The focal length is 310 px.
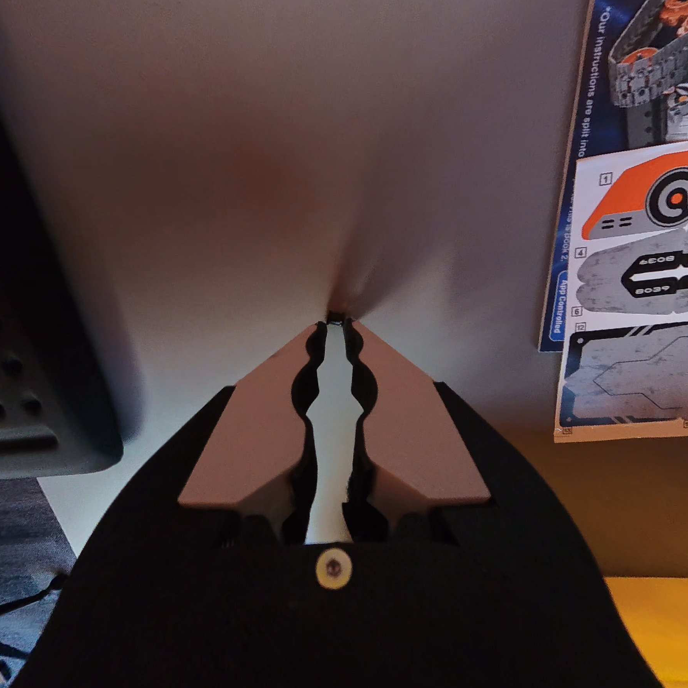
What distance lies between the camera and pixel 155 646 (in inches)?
1.61

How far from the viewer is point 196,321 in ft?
0.54

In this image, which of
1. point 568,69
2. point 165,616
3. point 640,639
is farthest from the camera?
point 640,639

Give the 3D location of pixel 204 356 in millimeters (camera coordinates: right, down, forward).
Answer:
(-76, 7, 168)

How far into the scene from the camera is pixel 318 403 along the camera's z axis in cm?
17.0

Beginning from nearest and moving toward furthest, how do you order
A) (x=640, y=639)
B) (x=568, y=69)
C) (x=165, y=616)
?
(x=165, y=616)
(x=568, y=69)
(x=640, y=639)

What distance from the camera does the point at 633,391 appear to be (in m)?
0.15

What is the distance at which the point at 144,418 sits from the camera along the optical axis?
181mm

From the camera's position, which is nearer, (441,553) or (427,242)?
(441,553)

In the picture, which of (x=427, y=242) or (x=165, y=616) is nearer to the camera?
(x=165, y=616)

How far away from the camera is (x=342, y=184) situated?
0.14 metres

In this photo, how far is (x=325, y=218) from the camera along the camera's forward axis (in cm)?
14.6

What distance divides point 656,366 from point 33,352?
300 millimetres

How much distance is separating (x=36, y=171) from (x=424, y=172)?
182 mm

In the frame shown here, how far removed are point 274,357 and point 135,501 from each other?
5.6 centimetres

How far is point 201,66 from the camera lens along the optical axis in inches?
5.25

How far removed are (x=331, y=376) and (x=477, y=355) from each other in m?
0.07

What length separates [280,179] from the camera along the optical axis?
0.468ft

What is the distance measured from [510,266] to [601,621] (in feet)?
0.43

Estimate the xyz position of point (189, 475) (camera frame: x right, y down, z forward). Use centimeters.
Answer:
(-3.4, 2.9, 6.8)

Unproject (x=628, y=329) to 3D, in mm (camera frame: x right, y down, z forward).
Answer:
(130, -6, 145)

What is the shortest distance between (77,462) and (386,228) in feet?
0.67

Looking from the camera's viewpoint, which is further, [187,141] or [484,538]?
[187,141]
